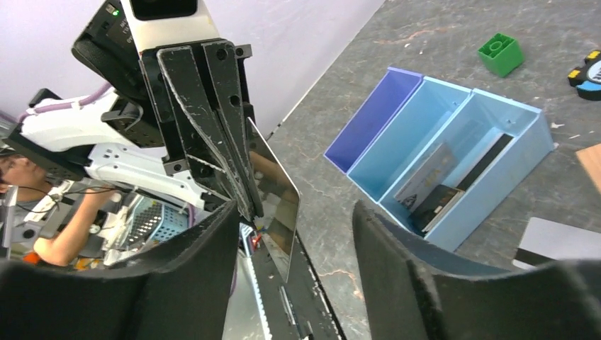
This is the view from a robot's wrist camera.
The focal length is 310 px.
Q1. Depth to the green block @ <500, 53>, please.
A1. The depth is 37.5 centimetres.

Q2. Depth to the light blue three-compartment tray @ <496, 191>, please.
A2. The depth is 31.8 centimetres.

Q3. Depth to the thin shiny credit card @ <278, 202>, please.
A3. The depth is 21.1 centimetres.

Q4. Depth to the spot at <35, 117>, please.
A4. The depth is 40.6 centimetres.

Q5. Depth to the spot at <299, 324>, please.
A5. The depth is 45.3 centimetres.

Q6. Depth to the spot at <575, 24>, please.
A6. The depth is 36.8 centimetres.

